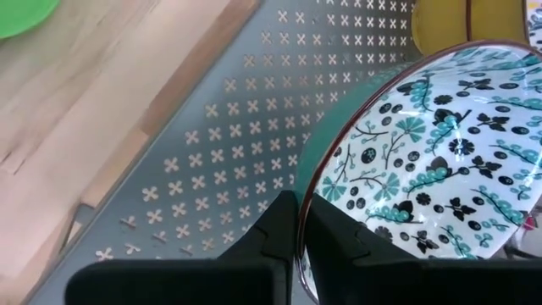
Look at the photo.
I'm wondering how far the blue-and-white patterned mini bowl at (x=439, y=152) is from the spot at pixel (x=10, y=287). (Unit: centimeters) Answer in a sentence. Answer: The distance separating the spot at pixel (x=10, y=287) and the blue-and-white patterned mini bowl at (x=439, y=152) is roughly 32 cm.
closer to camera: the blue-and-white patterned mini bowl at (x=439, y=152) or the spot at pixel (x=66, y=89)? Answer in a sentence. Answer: Of the two, the blue-and-white patterned mini bowl at (x=439, y=152) and the spot at pixel (x=66, y=89), the one nearest the camera is the blue-and-white patterned mini bowl at (x=439, y=152).
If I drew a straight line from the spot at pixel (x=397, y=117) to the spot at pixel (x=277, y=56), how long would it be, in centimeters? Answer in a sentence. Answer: The distance separating the spot at pixel (x=397, y=117) and the spot at pixel (x=277, y=56) is roughly 7 cm.
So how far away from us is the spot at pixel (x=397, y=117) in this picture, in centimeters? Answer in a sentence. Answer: Measured from the camera, the spot at pixel (x=397, y=117) is 14 cm away.
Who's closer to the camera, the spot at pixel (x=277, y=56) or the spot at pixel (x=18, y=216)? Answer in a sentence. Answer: Looking at the spot at pixel (x=277, y=56) and the spot at pixel (x=18, y=216), what sits nearer the lens is the spot at pixel (x=277, y=56).
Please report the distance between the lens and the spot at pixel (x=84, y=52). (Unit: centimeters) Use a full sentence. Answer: The distance from the camera to the spot at pixel (x=84, y=52) comes out to 21 cm.
